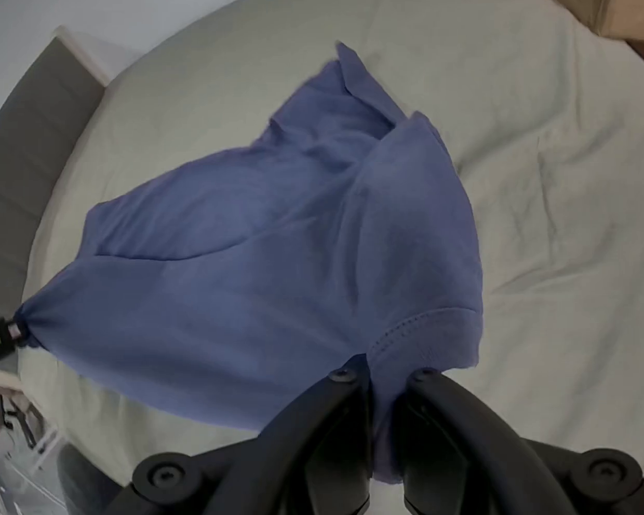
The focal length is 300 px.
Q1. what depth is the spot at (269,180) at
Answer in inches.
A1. 11.9

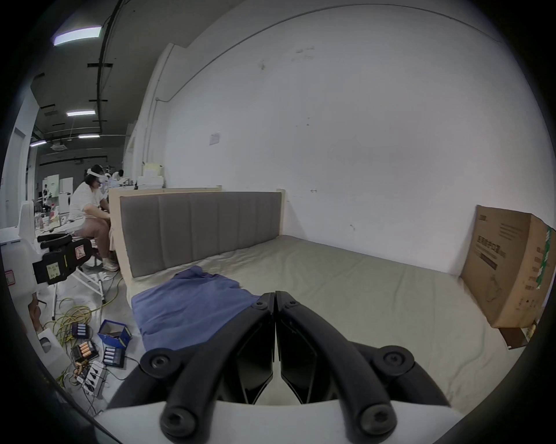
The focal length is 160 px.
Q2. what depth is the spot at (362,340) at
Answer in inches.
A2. 13.9

